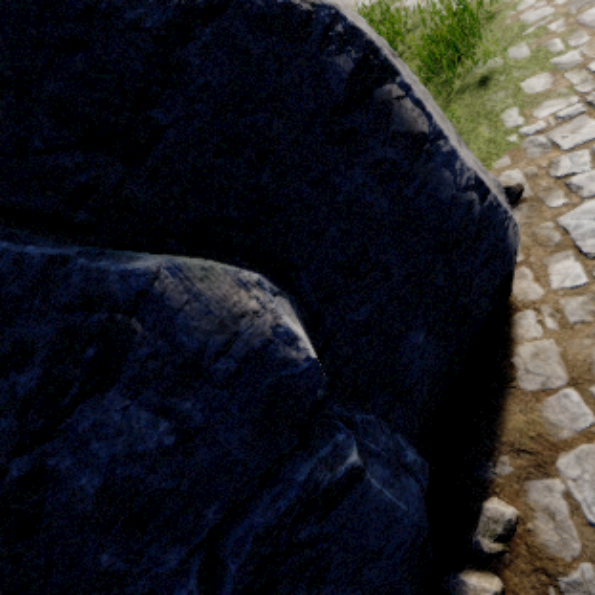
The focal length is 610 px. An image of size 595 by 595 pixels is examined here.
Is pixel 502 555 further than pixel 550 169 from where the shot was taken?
No

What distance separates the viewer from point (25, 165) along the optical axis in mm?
1753

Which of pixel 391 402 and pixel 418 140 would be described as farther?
pixel 391 402

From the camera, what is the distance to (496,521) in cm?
311

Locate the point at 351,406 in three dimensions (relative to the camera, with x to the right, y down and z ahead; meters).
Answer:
(0.24, 0.50, 2.71)

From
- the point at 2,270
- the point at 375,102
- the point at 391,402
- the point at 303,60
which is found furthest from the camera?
the point at 391,402

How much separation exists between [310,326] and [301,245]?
0.33 metres

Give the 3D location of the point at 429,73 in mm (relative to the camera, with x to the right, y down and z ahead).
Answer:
(1444, -2420, 6922)

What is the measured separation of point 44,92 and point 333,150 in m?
1.06

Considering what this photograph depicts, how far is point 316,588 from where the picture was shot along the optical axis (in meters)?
2.35

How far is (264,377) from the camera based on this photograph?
2027 millimetres

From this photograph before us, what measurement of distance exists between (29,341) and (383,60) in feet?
5.62

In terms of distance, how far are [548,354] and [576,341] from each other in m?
0.18

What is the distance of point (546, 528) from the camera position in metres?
3.06

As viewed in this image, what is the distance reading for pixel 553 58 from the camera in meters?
5.79

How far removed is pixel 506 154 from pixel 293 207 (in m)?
3.29

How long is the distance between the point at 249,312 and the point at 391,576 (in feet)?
4.83

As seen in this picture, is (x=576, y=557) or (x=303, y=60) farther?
(x=576, y=557)

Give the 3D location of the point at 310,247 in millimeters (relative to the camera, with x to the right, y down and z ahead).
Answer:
(51, -182, 2384)

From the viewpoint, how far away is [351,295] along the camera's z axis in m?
2.58

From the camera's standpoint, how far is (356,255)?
8.32 ft

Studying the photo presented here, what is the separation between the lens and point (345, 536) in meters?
2.39

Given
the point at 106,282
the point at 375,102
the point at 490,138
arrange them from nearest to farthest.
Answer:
1. the point at 106,282
2. the point at 375,102
3. the point at 490,138
